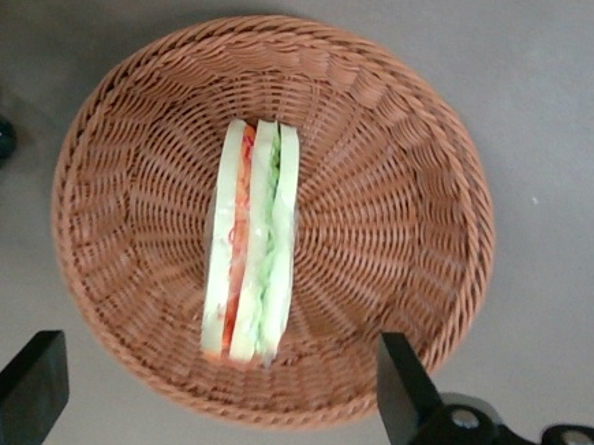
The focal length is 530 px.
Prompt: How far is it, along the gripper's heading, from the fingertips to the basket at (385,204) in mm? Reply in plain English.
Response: 217 mm ahead.

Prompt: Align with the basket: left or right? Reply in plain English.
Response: Right.

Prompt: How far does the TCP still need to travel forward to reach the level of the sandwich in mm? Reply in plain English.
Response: About 157 mm along the axis.

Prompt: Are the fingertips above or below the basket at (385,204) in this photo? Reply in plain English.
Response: In the photo, the fingertips are below the basket at (385,204).

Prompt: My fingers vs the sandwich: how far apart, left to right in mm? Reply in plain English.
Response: Around 4 mm to the right.

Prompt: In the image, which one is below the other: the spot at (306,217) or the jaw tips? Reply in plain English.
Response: The jaw tips appear below the spot at (306,217) in the image.

